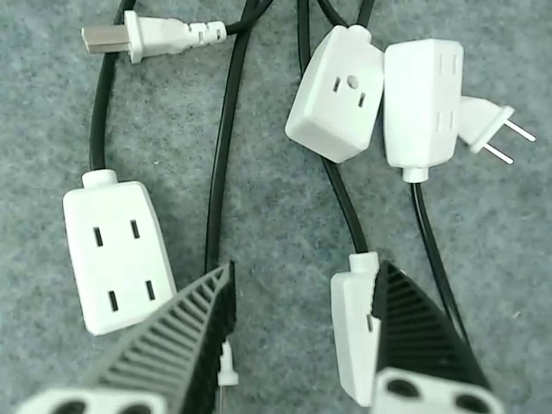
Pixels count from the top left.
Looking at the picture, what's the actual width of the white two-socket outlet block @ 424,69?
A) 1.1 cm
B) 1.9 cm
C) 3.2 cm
C) 3.2 cm
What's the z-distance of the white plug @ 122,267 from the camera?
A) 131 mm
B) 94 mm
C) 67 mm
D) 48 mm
A) 131 mm
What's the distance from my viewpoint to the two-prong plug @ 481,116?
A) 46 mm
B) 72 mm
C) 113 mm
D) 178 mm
D) 178 mm
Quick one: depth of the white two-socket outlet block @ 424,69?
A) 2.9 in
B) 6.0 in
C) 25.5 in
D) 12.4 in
B) 6.0 in
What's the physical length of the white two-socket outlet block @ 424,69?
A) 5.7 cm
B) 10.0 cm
A) 5.7 cm
